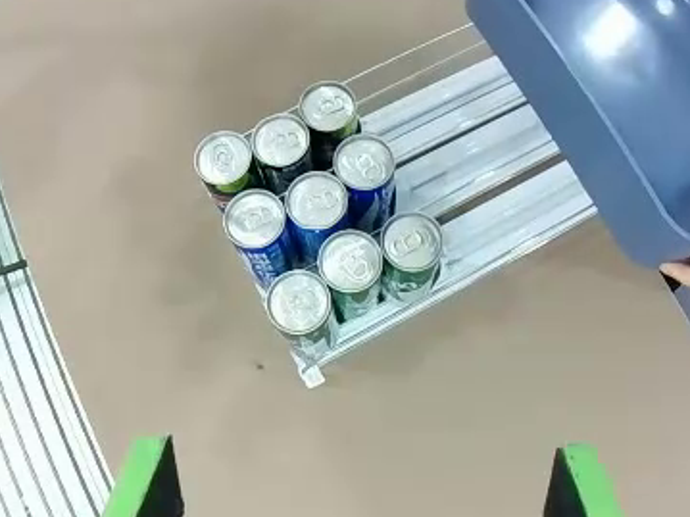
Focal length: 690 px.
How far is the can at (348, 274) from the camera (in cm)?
54.7
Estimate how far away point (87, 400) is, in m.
0.67
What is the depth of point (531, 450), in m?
0.64
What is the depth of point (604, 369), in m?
0.66
